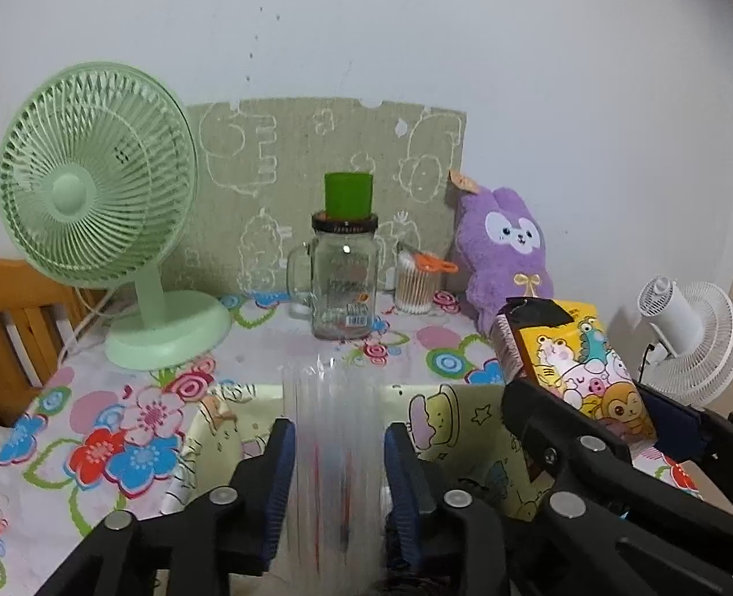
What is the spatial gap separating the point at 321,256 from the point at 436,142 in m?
0.250

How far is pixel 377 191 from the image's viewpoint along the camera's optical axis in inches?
19.10

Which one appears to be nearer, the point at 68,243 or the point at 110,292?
the point at 68,243

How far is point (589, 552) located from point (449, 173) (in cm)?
51.1

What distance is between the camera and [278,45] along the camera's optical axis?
37.0cm

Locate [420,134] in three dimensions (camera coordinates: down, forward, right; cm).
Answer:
(-23.1, 45.8, 7.8)

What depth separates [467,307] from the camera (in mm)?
509

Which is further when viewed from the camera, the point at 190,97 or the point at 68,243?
the point at 190,97

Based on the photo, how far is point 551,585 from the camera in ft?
0.117

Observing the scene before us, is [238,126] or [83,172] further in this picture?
[238,126]

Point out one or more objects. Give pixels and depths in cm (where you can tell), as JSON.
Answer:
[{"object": "pale green storage bin", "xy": [447, 414], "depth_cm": 19.4}, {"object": "glass mug jar", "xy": [341, 281]}, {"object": "green desk fan", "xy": [97, 207], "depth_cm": 21.7}, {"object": "clear plastic bag pack", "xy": [332, 454]}, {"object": "green patterned board", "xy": [321, 166]}, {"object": "green cup", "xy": [348, 195], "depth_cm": 35.1}]

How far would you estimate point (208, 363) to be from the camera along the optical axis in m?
0.351

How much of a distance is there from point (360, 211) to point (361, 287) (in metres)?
0.085

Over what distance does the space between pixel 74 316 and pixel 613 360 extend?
2.095ft

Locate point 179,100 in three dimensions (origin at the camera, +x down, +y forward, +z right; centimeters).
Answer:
(-16.6, 22.6, -14.5)

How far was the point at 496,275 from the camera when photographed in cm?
42.8

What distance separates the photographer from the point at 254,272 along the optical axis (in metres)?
0.504

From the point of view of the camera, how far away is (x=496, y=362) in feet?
1.263
